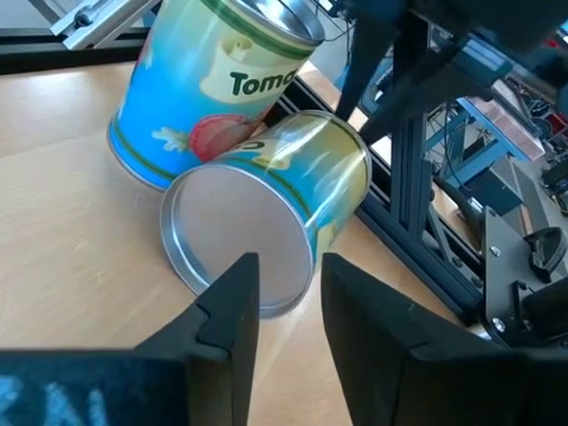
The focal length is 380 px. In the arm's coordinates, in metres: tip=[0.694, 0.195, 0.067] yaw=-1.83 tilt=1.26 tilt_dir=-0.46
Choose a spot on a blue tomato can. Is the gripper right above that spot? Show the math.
Blue tomato can: pixel (226, 51)
Where the gripper would land: (189, 368)
Offset right in the image ≈ -0.038 m, after correcting for the viewing angle (in raw pixels, the point is right of the landing spot)
Offset up in the image ≈ 0.077 m
Image right, in the arm's axes = (cos(yaw), sin(yaw)) = (cos(-1.83), sin(-1.83)) = (-0.256, -0.967)
Image up, in the arm's axes = (-sin(yaw), cos(yaw)) = (0.967, -0.256)
Move = offset right × image right + offset up × image up = -0.038 × (-0.256, -0.967) + 0.077 × (0.967, -0.256) = (0.084, 0.017) m
Target = tip + move = (0.694, 0.195) + (0.084, 0.017) = (0.778, 0.212) m
Distance to move = √(0.084² + 0.017²) = 0.086 m
Lined up (within 0.02 m)? 0.086 ≥ 0.02, so no
